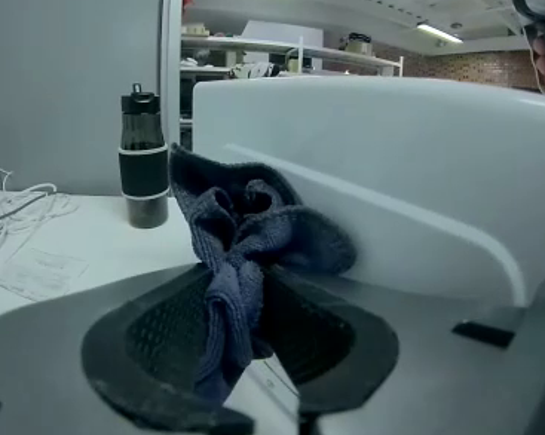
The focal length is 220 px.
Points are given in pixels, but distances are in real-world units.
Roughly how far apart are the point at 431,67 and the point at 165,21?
18.506 feet

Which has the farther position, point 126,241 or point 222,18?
point 222,18

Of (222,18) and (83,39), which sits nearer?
(83,39)

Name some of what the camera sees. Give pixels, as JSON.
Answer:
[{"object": "cloth", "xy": [247, 238]}]

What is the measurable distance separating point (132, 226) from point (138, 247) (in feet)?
0.228

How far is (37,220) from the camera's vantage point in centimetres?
32.8

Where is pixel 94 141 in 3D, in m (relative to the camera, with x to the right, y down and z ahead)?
(-0.466, -0.177, 0.451)

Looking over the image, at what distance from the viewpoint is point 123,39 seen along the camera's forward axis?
35.8cm

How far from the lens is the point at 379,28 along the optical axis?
9.995ft

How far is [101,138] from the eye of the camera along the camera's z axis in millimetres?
457

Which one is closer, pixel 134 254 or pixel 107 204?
pixel 134 254

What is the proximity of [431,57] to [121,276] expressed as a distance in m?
6.018

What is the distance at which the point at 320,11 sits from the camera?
2699 millimetres

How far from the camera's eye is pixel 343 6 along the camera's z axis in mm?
2596

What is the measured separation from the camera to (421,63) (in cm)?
375.8

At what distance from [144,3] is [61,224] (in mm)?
570

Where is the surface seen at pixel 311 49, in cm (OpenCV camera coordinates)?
(65.5, -237.3, 267.9)

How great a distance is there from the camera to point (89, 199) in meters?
0.451
